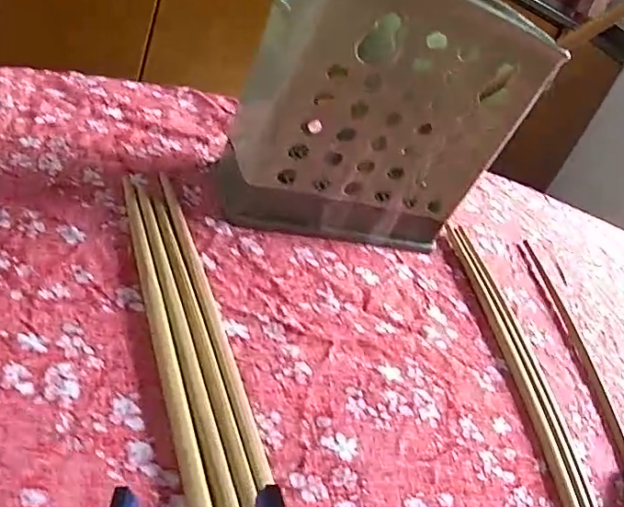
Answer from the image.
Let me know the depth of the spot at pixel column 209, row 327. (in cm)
20.7 cm
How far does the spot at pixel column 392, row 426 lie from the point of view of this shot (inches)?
8.3 in
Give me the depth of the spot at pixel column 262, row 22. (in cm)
134.6 cm
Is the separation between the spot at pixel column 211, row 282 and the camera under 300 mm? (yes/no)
Yes
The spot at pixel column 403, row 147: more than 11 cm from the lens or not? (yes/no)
Yes
